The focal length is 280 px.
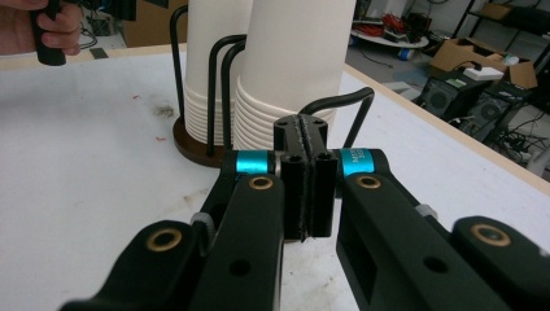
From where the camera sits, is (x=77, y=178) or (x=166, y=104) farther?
(x=166, y=104)

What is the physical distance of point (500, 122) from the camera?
139.7 cm

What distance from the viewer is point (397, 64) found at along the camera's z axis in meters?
2.599

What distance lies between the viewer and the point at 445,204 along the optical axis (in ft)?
0.964

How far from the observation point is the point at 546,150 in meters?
1.391

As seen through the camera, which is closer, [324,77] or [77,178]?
[324,77]

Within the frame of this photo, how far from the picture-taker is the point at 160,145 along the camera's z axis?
302 millimetres

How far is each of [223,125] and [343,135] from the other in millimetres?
189

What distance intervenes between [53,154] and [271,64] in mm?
245

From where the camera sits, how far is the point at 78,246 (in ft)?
0.677

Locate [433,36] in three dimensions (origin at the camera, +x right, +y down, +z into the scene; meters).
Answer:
(1.644, -1.223, 2.892)

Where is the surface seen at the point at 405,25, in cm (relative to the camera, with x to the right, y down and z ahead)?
(130.9, -130.3, 280.8)

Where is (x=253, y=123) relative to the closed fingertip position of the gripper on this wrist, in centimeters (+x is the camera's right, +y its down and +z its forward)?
(-2.3, -2.7, 7.6)

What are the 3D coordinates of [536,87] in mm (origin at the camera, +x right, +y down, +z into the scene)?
(1942, -503, 2081)

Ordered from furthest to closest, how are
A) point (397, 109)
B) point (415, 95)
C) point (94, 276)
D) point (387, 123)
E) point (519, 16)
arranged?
point (519, 16)
point (415, 95)
point (397, 109)
point (387, 123)
point (94, 276)

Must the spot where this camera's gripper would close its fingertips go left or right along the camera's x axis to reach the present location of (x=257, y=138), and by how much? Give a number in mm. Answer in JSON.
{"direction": "left", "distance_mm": 21}

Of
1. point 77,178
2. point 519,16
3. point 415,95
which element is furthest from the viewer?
point 519,16

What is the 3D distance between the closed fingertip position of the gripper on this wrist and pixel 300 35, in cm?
8.3

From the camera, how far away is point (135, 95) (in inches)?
14.59

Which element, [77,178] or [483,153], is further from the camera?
[483,153]

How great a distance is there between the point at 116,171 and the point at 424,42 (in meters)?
3.241

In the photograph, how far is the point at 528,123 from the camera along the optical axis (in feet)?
5.943

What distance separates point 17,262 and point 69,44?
0.692 feet

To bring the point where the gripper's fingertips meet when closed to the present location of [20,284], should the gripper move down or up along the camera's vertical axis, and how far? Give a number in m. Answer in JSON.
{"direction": "down", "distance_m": 0.078}

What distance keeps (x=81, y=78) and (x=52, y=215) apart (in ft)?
0.794

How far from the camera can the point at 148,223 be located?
0.751 feet

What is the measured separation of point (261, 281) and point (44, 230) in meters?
0.246
